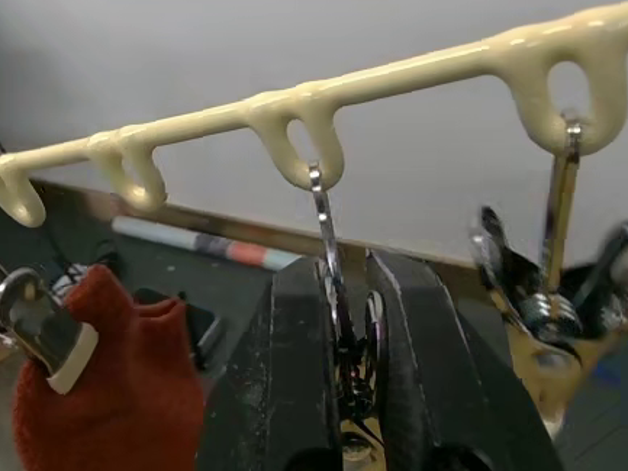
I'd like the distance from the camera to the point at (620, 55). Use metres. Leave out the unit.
0.091

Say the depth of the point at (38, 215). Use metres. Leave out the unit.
0.158

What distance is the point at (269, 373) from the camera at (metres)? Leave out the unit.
0.067

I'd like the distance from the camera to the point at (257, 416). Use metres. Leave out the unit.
0.063

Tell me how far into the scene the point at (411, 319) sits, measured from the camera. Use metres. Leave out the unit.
0.076

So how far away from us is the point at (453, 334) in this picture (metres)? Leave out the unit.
0.074

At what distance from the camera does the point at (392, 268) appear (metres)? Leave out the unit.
0.089

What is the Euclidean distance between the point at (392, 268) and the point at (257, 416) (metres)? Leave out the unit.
0.035

